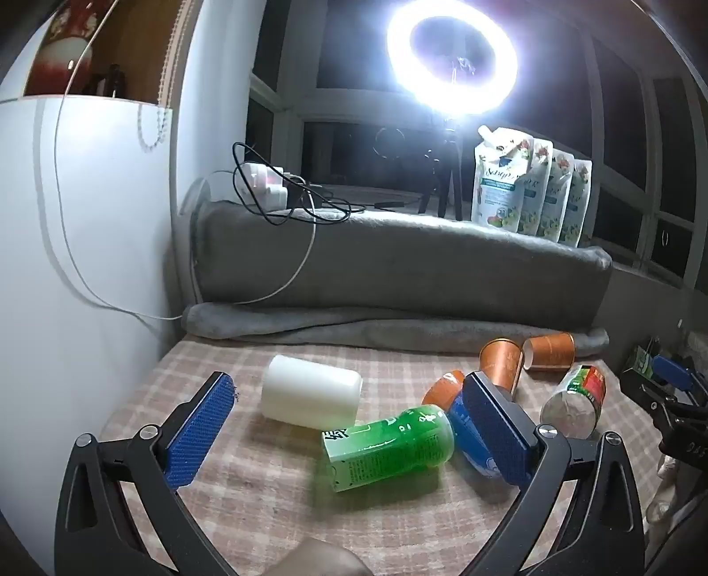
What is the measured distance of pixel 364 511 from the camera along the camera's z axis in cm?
18.7

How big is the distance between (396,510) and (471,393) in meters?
0.183

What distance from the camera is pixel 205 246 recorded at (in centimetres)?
40.5

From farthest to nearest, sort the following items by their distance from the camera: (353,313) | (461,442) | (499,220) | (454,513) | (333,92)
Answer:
(333,92) > (499,220) > (353,313) > (461,442) > (454,513)

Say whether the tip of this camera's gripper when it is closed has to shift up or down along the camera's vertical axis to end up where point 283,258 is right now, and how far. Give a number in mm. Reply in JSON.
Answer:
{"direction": "up", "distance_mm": 91}

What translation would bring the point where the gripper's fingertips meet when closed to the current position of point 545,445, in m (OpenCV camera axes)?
(0.058, 0.009, -0.075)

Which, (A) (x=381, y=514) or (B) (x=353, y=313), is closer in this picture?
(A) (x=381, y=514)

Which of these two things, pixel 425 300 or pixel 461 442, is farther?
pixel 425 300

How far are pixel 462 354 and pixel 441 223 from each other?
217 millimetres

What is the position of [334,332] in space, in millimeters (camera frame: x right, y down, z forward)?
(-23, 58, 420)

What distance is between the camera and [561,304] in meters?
0.419

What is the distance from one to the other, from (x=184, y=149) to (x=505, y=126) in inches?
48.15

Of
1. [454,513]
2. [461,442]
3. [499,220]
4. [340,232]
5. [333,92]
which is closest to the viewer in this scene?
[454,513]

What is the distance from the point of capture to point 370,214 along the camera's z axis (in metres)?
0.404

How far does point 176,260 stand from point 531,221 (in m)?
0.730

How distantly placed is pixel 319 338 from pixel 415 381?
6.28 inches

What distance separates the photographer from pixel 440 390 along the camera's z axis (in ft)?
0.890

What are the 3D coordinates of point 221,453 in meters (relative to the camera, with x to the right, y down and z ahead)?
(-0.131, 0.162, 0.223)

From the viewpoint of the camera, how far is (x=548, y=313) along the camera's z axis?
0.428m

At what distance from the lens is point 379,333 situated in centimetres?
42.2

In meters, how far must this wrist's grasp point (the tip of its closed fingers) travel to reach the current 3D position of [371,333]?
0.295

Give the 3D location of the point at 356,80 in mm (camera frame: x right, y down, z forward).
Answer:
(30, -892, 878)

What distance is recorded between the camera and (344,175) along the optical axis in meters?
1.124

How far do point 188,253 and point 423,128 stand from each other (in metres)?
1.014

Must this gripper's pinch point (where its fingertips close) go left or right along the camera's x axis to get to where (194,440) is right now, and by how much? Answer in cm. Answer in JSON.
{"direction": "left", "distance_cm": 5.1}

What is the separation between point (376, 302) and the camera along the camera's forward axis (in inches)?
17.36
